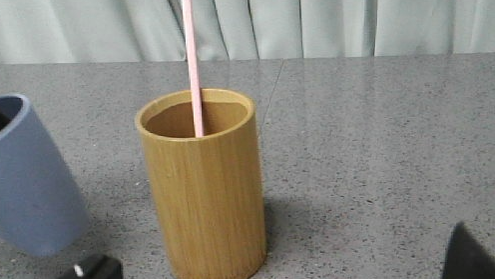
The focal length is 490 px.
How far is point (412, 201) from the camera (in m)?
0.443
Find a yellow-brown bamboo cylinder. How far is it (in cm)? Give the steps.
Pixel: (205, 179)
Edges: (153, 199), (260, 178)
Size in pixels = √((260 - 153)² + (199 - 178)²) = 109 px
Actual size ≈ 7.6 cm
Distance from the camera = focal length × actual size / size in pixels = 490 × 7.6 / 109 = 34.2 cm
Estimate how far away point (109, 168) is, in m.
0.533
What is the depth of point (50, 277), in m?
0.397
